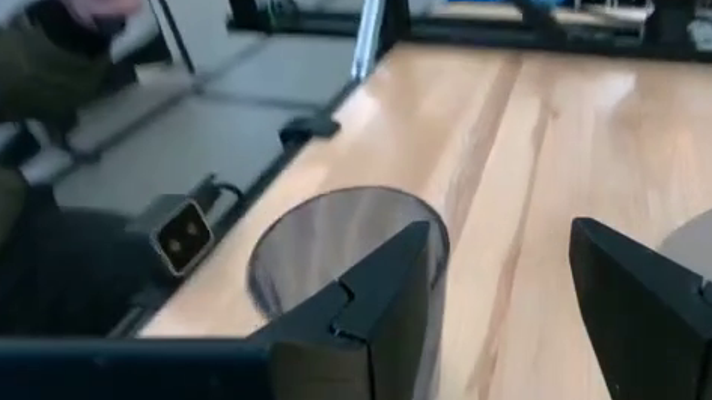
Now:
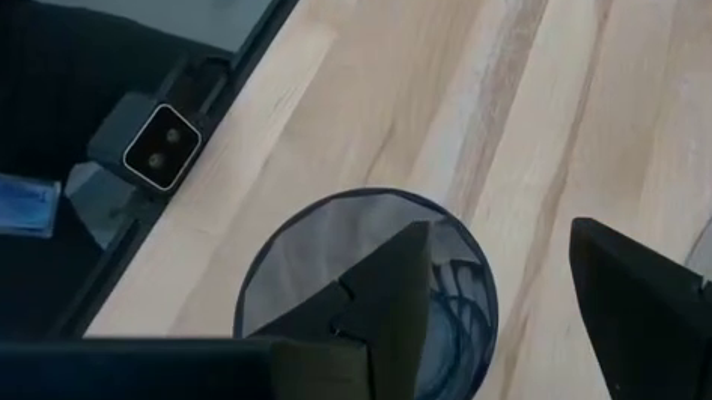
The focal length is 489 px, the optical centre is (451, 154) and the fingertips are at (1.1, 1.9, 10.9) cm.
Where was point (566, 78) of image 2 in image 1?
[514, 184]
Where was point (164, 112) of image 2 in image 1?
[189, 207]
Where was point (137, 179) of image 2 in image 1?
[160, 257]
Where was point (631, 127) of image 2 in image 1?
[569, 211]
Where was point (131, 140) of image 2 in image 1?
[162, 221]
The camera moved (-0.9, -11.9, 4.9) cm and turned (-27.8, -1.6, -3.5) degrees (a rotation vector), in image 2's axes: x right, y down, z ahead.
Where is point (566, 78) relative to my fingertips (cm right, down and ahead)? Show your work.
Match in image 1: (514, 184)
Lens distortion: small
With the camera's turn undone = (514, 184) rotated by (27.8, 1.6, 3.5) degrees = (540, -62)
Disparity in y = -62 - 78 = -140 px
Pixels from centre = -62 - 154 = -216 px
Depth = (focal length × move down - pixels from centre × move ahead) / disparity = (489 × (-11.9) - (-216) × 4.9) / (-140) = (-5819.1 - (-1058.4)) / (-140) = -4760.7 / (-140) = 34.0 cm
Right of the camera = (x - centre x) × depth / focal length = (566 - 451) × 34.0 / 489 = 8.0 cm
Down from the camera = (y - centre y) × depth / focal length = (78 - 154) × 34.0 / 489 = -5.3 cm
From the fingertips = (right, down, depth) - fingertips = (8.0, -5.3, 34.0) - (1.1, 1.9, 10.9) = (6.9, -7.2, 23.1) cm
Would closing now pinch that exact spot? no
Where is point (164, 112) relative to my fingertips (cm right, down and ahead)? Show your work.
Match in image 1: (189, 207)
Lens distortion: small
With the camera's turn undone = (189, 207) rotated by (27.8, 1.6, 3.5) degrees = (192, -56)
Disparity in y = -56 - 112 = -168 px
Pixels from centre = -56 - 154 = -210 px
Depth = (focal length × move down - pixels from centre × move ahead) / disparity = (489 × (-11.9) - (-210) × 4.9) / (-168) = (-5819.1 - (-1029)) / (-168) = -4790.1 / (-168) = 28.5 cm
Right of the camera ≈ -16.9 cm
Down from the camera ≈ -2.5 cm
From the fingertips = (right, down, depth) - fingertips = (-16.9, -2.5, 28.5) - (1.1, 1.9, 10.9) = (-18.0, -4.4, 17.6) cm
Would closing now pinch that exact spot? no
